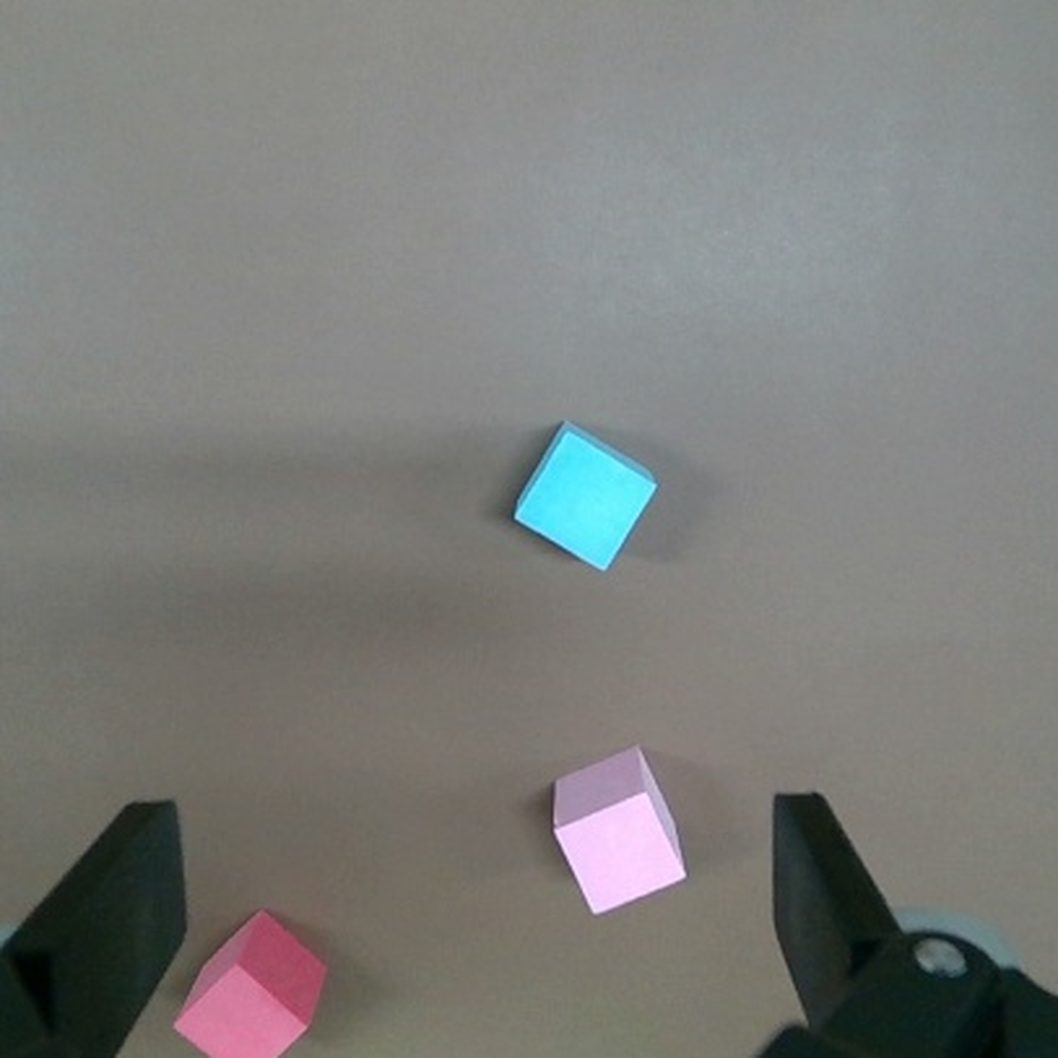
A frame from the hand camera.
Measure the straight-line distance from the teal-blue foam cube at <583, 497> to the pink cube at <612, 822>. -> about 19.3 cm
